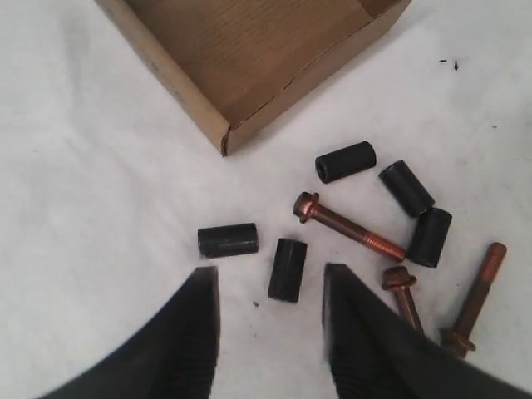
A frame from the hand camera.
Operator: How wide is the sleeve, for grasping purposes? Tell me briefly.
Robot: 0.7 inches
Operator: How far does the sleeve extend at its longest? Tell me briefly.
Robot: Best guess, 1.4 inches.
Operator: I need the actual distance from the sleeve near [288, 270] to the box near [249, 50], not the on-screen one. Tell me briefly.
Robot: About 5.5 inches.
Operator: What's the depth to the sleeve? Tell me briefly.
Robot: Around 9.2 inches.
